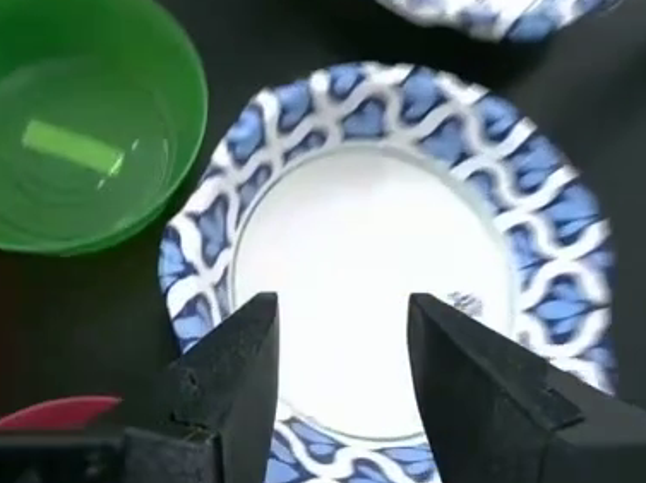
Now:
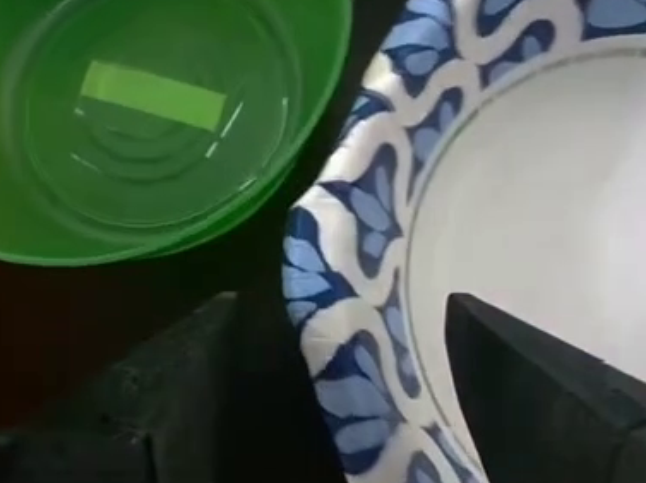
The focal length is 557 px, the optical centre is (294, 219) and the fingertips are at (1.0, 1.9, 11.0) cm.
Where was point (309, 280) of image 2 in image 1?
[173, 264]
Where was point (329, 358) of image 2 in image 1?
[182, 306]
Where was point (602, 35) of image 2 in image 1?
[354, 138]
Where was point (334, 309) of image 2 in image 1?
[187, 280]
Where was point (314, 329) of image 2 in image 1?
[174, 290]
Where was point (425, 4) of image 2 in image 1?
[249, 117]
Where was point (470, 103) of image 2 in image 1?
[276, 173]
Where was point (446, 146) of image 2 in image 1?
[261, 197]
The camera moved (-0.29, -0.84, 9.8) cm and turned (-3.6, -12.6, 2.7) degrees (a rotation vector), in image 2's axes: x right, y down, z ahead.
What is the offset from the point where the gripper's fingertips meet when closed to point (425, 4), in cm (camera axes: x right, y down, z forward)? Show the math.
Same point in image 1: (249, 117)
Lens distortion: small
Without the rotation = (249, 117) rotated by (3.6, 12.6, -2.7) degrees = (367, 79)
Disparity in y = 79 - 4 = 75 px
Pixels from centre = 79 - 219 = -140 px
Depth = (focal length * move down - pixels from centre * move ahead) / disparity = (557 * (-0.84) - (-140) * 9.8) / 75 = (-467.88 - (-1372)) / 75 = 904.12 / 75 = 12.1 cm
Right of the camera = (x - centre x) * depth / focal length = (425 - 294) * 12.1 / 557 = 2.8 cm
Down from the camera = (y - centre y) * depth / focal length = (4 - 219) * 12.1 / 557 = -4.7 cm
From the fingertips = (right, down, depth) - fingertips = (2.8, -4.7, 12.1) - (1.0, 1.9, 11.0) = (1.8, -6.6, 1.1) cm
Between the fingers? no
